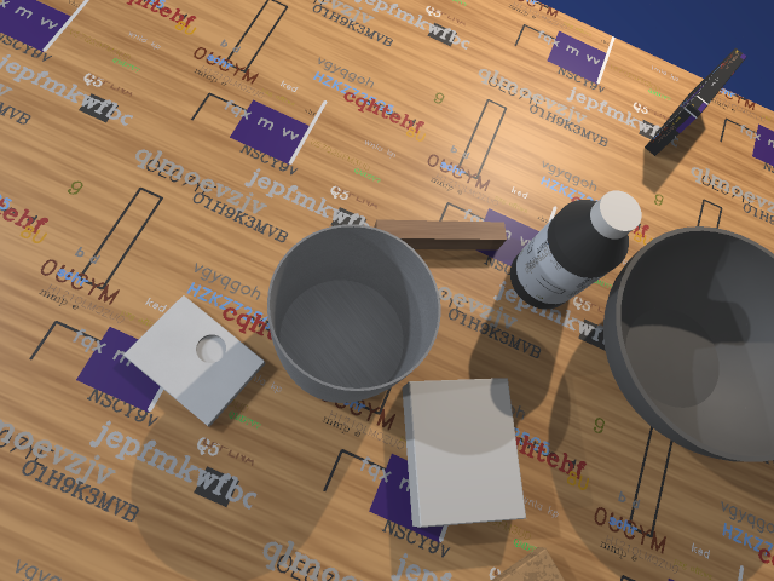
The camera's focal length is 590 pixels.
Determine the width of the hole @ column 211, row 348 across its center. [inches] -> 0.9
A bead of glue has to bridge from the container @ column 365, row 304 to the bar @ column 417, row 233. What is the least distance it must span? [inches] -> 1.3
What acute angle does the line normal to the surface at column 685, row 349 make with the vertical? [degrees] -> 0
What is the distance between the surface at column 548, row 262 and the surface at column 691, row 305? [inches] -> 6.5
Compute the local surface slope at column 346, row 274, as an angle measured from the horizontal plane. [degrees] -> 83
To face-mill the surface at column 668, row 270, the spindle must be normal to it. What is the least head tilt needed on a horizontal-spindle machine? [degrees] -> 40
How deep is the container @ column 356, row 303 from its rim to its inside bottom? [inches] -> 3.4
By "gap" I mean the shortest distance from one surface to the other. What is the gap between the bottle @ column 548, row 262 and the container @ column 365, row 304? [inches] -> 3.9
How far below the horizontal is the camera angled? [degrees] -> 68
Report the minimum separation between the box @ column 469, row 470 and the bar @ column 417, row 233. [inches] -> 4.6
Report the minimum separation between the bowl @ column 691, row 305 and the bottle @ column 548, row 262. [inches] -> 0.3
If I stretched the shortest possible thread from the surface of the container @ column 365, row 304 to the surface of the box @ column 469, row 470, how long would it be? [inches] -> 0.3
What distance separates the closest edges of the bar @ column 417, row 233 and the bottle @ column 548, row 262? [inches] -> 0.6
